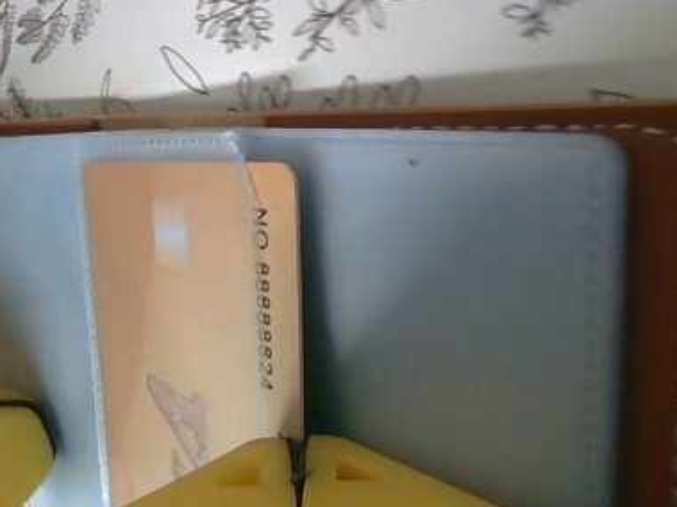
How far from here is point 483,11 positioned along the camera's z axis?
7.8 cm

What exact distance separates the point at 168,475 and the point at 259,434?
2.7 centimetres

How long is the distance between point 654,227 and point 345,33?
1.80 inches

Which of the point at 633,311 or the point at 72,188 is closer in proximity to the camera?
the point at 633,311

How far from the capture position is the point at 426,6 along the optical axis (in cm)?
8.3

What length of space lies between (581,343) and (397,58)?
0.040 meters

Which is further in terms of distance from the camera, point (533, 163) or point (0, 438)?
point (0, 438)

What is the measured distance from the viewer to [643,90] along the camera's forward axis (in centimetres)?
6.9

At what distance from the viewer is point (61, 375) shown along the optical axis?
140 mm

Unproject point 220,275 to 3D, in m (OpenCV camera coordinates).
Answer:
(-0.017, 0.003, 0.099)

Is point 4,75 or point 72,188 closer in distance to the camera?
point 72,188

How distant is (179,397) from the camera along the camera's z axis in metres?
0.111

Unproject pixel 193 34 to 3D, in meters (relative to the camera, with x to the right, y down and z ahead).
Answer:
(-0.024, -0.036, 0.110)

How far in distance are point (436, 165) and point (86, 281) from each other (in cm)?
7.5

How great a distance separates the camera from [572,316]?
72 millimetres

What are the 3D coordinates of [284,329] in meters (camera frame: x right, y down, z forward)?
(-0.007, 0.010, 0.092)

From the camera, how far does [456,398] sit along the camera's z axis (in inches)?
3.25

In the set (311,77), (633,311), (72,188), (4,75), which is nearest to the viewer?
(633,311)

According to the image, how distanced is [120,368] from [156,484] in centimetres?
2.1

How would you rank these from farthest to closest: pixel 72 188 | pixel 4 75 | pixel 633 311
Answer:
1. pixel 4 75
2. pixel 72 188
3. pixel 633 311

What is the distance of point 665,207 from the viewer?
66mm

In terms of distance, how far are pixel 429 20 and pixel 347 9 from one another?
0.013 m

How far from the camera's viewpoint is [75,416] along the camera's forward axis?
140 mm
